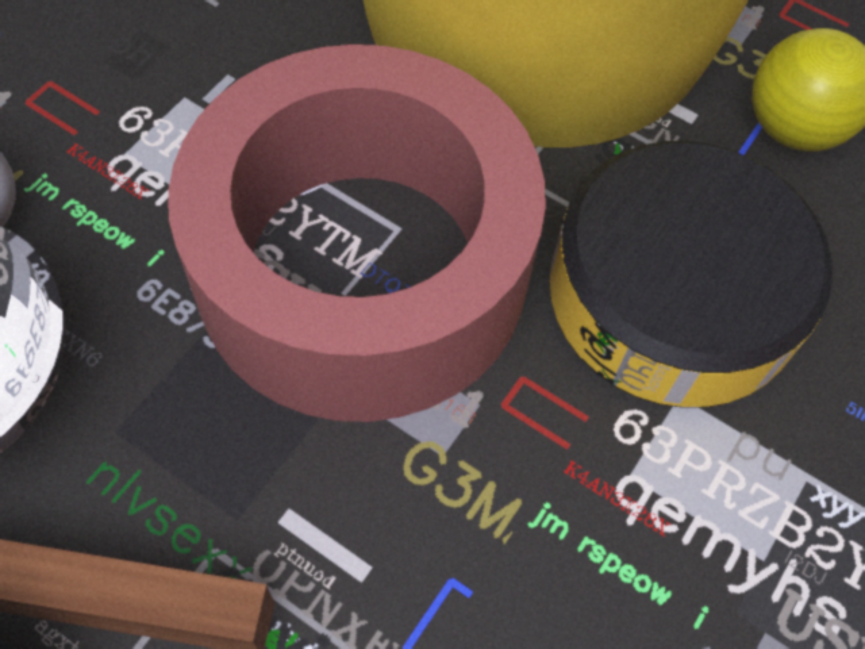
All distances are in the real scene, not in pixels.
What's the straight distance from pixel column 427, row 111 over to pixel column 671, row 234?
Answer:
9 centimetres
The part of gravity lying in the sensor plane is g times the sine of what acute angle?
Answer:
28°
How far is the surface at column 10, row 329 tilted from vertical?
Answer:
39°
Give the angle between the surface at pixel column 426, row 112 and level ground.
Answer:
89°
